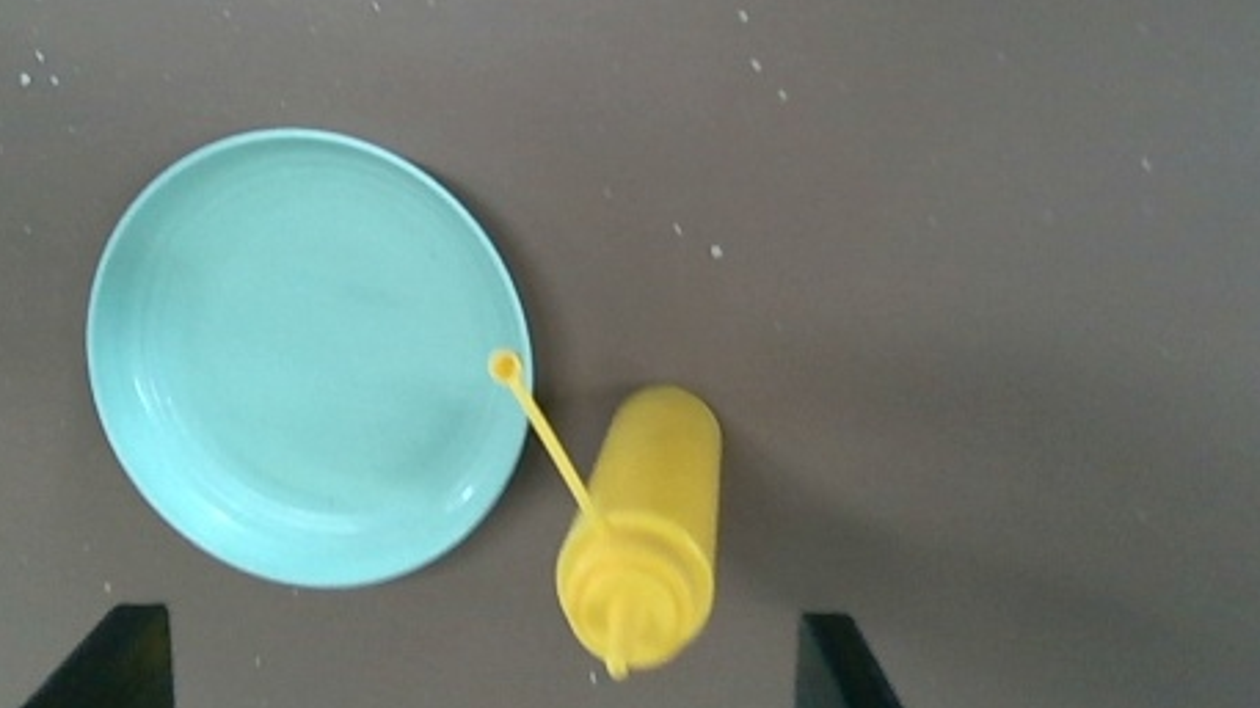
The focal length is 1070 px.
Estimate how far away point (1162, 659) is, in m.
0.434
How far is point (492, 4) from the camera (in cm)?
43.9
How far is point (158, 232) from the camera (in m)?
0.459
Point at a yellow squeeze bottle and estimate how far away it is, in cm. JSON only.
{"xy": [641, 552], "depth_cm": 30.9}
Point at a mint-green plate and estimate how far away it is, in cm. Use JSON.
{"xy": [301, 309], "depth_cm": 46.7}
